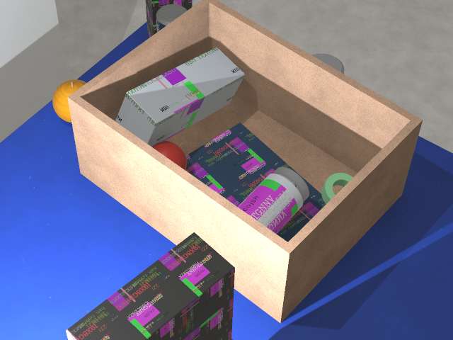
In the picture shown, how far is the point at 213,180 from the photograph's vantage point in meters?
1.34

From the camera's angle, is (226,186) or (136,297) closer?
(136,297)

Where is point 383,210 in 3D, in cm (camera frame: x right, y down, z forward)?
(23.5, 6.0, 132.3)

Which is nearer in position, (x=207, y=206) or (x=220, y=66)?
(x=207, y=206)

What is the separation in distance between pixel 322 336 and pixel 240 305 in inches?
4.77

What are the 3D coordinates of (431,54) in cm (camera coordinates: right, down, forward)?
(57.7, -32.4, 248.6)

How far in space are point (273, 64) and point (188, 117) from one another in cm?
15.6

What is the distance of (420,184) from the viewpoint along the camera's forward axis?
1376mm

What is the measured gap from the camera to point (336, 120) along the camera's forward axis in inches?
52.84

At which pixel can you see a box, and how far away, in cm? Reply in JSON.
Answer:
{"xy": [180, 97], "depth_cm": 131.1}

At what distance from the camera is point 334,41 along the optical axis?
8.247 feet

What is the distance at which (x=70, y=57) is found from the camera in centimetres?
245.1

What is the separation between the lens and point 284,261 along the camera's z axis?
110.3cm

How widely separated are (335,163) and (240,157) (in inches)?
6.08

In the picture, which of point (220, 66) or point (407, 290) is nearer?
point (407, 290)

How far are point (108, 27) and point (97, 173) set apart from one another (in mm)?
1276

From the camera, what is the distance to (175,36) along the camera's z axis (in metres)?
1.36

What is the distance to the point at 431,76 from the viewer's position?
95.72 inches
